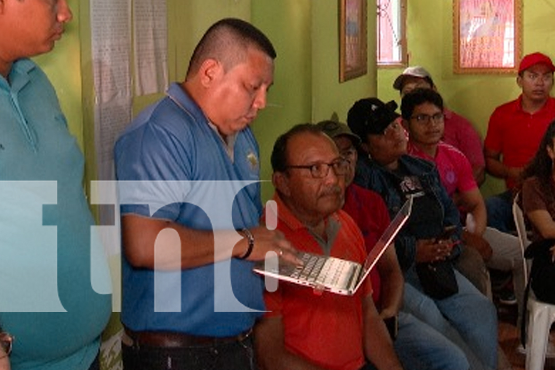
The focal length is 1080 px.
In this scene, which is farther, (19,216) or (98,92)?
(98,92)

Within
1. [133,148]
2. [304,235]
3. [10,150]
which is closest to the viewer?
[10,150]

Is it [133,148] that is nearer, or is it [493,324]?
[133,148]

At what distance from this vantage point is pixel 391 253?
13.3 ft

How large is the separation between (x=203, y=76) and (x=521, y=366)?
3.13 m

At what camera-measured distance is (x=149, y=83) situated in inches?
129

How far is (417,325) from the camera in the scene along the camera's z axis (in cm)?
409

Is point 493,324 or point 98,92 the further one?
point 493,324

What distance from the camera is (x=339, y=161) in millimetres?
3395

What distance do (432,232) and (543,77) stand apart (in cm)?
270

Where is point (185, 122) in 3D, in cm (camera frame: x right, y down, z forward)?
(-22, -15, 256)

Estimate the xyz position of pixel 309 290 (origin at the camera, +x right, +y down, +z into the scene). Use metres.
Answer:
(0.10, 0.31, 3.21)

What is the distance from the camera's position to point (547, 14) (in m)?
7.20

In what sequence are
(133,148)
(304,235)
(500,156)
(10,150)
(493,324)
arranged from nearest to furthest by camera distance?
1. (10,150)
2. (133,148)
3. (304,235)
4. (493,324)
5. (500,156)

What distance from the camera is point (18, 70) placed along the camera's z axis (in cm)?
229

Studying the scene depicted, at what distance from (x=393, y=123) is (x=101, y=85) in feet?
6.36

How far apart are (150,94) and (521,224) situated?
242 centimetres

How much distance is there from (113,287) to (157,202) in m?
0.51

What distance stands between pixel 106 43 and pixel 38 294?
951mm

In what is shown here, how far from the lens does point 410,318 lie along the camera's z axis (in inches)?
162

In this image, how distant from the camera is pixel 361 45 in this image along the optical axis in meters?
6.46

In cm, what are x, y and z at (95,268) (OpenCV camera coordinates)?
(-40, 18, 239)

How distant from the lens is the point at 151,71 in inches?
130
